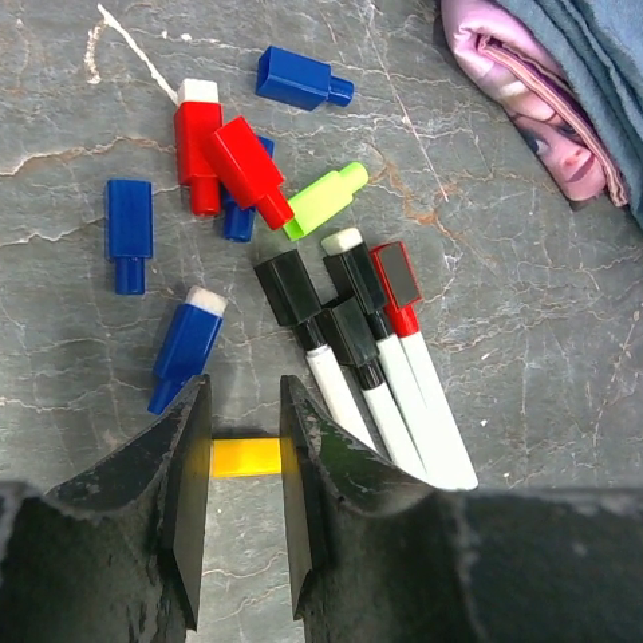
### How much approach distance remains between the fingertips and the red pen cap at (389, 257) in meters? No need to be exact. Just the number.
0.05

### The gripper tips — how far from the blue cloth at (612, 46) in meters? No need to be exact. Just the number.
0.19

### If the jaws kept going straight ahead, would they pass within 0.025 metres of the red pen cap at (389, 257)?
no

